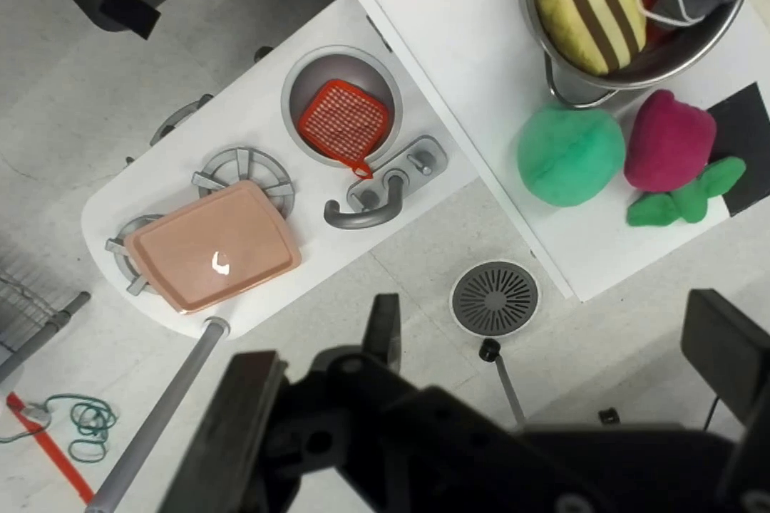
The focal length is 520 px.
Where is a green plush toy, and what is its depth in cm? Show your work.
Pixel: (572, 156)
Endpoints: (515, 149), (623, 164)
Size in pixels = √((623 - 515)² + (164 - 149)²) = 109 px
Actual size ≈ 6.8 cm
Distance from the camera = focal length · actual size / size in pixels = 520 · 6.8 / 109 = 32.4 cm
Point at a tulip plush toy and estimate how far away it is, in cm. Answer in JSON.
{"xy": [669, 143], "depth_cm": 33.0}
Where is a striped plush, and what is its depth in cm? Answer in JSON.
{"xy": [593, 32], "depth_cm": 29.1}
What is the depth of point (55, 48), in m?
1.045
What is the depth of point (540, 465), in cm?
7.6
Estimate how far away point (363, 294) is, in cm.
133.7
